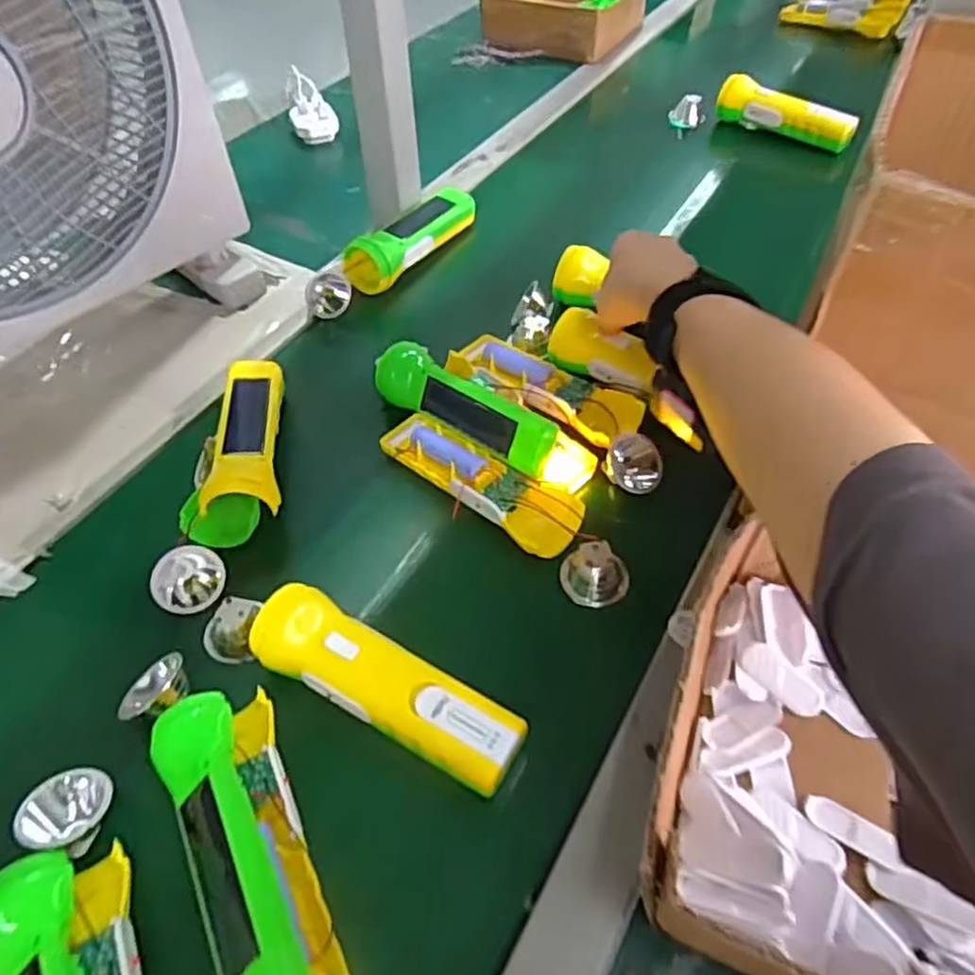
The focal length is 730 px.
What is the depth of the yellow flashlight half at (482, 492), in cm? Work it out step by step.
Opposite edges: (386, 433), (575, 538)
Actual span ≈ 15.5 cm
Apparent span = √((575 - 386)² + (538 - 433)²) = 216 px
Distance = focal length × actual span / apparent span = 730 × 15.5 / 216 = 52.4 cm
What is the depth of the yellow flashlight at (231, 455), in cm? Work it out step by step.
Opposite edges: (277, 363), (213, 549)
Actual span ≈ 14.8 cm
Apparent span = √((277 - 213)² + (549 - 363)²) = 197 px
Distance = focal length × actual span / apparent span = 730 × 14.8 / 197 = 54.8 cm
